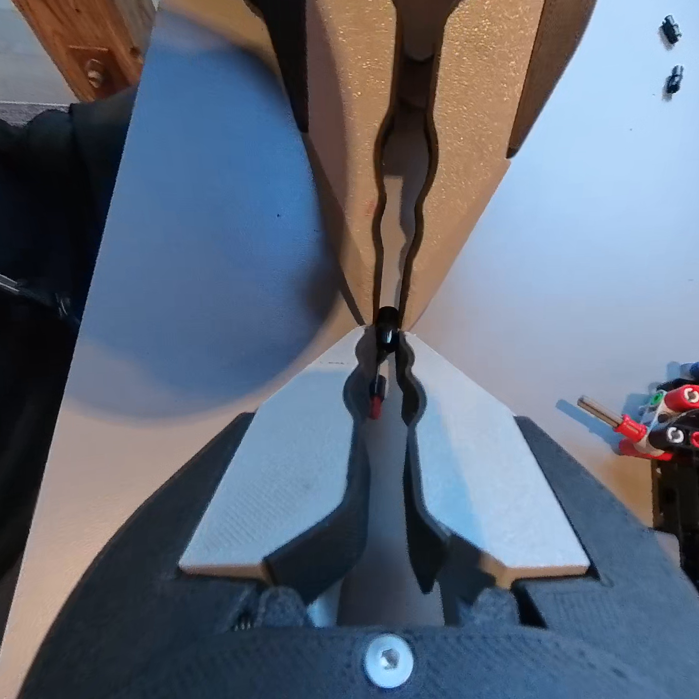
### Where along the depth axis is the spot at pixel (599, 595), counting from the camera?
about 5.5 cm

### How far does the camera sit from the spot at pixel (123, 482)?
about 14.7 cm

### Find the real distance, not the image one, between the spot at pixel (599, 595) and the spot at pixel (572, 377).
about 12.0 cm

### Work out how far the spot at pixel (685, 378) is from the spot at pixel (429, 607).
about 12.8 cm

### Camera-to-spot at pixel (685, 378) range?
about 14.8 cm

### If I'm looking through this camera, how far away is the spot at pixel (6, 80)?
about 120.8 cm

